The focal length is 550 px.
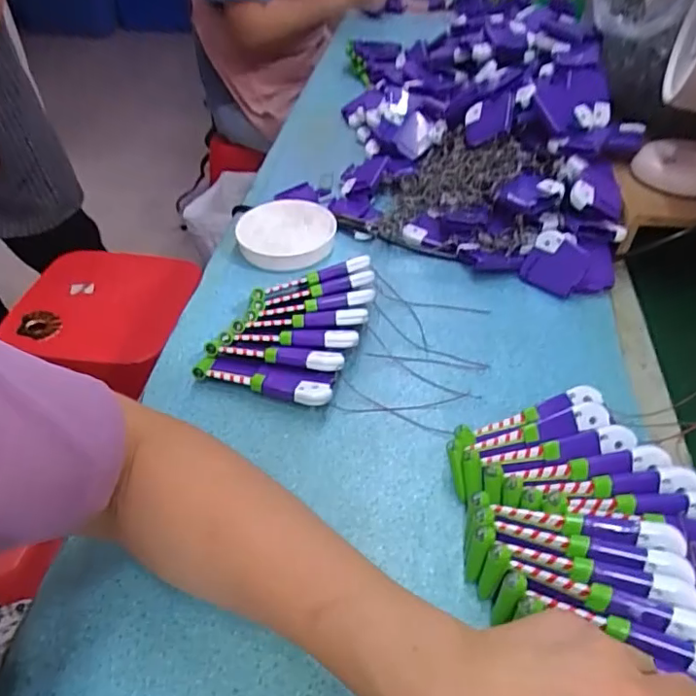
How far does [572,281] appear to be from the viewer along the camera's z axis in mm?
567

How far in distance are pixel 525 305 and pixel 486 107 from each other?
0.844 ft

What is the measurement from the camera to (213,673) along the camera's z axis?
0.299 metres

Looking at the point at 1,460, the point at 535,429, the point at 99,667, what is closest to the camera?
the point at 1,460

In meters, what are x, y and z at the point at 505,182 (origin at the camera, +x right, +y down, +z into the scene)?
(0.167, -0.173, 0.627)

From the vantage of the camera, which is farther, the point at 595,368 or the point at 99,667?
the point at 595,368

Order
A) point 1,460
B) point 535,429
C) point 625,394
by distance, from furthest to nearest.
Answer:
point 625,394
point 535,429
point 1,460

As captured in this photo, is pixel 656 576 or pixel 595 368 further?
pixel 595 368

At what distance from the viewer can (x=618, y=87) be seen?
704mm

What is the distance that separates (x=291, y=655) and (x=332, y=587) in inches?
4.26

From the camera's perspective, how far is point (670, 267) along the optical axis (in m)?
0.600

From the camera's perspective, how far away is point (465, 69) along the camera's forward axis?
2.643 ft

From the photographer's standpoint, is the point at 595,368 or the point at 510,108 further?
the point at 510,108

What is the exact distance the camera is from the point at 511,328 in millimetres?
535

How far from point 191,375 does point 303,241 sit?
0.204 metres

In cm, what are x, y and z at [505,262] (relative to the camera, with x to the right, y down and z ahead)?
(16.4, -8.5, 60.3)

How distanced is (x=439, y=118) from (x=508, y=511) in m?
0.573

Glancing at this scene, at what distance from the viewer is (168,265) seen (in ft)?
3.415

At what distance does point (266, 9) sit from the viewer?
3.966 feet

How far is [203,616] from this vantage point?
324 millimetres

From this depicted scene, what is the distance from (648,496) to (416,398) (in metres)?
0.186

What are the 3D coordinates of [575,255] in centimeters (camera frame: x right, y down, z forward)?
(22.4, -8.8, 57.5)

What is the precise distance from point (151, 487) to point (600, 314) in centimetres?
44.7
